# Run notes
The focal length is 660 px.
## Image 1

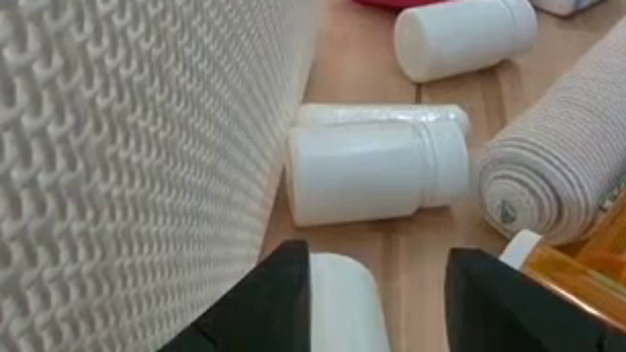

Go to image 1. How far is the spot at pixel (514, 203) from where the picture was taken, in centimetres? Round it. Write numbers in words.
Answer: twenty-four centimetres
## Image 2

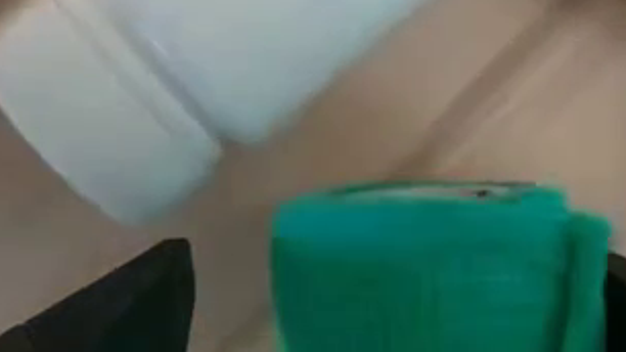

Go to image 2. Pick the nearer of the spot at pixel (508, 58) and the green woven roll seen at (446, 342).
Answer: the green woven roll seen at (446, 342)
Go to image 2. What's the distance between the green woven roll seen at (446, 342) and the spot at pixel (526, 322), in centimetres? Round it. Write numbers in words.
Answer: one centimetre
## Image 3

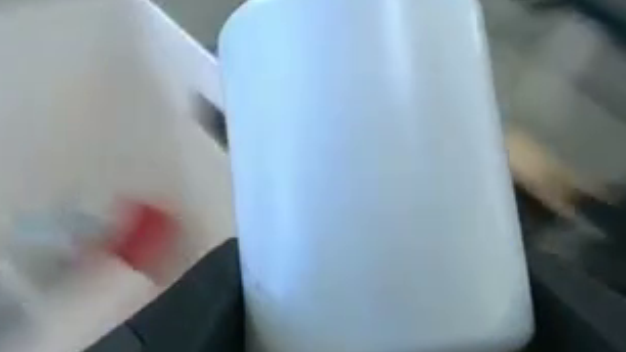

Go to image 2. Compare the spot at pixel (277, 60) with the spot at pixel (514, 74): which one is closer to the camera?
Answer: the spot at pixel (277, 60)
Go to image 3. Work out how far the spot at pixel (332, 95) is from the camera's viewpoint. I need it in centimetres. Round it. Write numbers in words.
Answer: eight centimetres
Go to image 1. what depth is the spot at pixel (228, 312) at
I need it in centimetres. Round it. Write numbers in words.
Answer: eight centimetres
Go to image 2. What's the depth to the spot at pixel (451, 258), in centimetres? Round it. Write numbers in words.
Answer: nine centimetres
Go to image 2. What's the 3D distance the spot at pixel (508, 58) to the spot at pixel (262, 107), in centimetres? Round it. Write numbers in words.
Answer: six centimetres
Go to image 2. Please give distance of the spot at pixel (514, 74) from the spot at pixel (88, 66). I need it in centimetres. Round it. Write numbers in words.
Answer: eight centimetres
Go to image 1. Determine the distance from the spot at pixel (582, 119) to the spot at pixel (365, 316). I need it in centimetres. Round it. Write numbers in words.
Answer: twelve centimetres
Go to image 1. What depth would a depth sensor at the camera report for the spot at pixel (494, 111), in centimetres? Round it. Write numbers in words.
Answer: thirty-three centimetres
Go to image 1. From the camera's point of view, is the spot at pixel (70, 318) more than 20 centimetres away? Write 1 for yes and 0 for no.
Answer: 0
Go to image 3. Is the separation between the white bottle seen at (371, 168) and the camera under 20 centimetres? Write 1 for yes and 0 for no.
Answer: 1
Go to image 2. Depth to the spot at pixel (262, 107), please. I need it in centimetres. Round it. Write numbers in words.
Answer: ten centimetres
